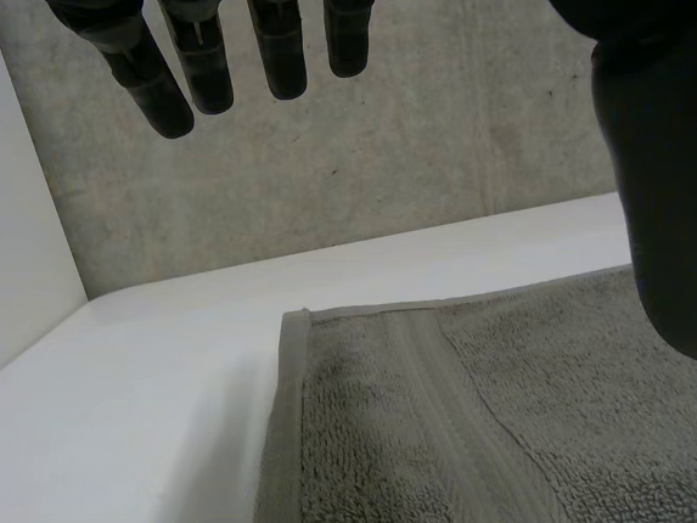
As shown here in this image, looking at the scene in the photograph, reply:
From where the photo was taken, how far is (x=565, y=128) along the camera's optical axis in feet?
2.135

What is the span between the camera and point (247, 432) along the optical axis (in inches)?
10.53

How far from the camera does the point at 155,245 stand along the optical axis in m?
0.646

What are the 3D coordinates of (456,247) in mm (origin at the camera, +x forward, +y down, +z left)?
(547, -16, -125)

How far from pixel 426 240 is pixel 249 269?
23.1cm

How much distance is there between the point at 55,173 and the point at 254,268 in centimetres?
27.7

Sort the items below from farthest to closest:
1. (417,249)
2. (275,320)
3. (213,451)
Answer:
(417,249), (275,320), (213,451)

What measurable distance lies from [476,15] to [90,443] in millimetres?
617

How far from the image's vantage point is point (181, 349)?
0.399 m

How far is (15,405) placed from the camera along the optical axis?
36.8 cm

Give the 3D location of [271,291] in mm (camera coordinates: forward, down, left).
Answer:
(513, 32, 81)

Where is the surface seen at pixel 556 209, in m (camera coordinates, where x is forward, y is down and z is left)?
(0.638, -0.070, -0.283)

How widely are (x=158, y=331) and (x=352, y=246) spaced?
0.279 metres

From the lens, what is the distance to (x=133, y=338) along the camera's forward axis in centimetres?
45.0

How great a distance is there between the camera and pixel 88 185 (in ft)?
2.029

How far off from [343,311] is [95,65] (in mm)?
452

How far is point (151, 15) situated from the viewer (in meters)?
0.568

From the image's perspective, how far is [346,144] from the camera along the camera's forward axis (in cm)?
63.2

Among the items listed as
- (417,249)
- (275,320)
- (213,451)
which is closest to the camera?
(213,451)

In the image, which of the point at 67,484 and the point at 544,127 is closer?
the point at 67,484

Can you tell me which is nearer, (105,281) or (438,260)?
(438,260)

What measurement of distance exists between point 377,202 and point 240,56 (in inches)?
10.01
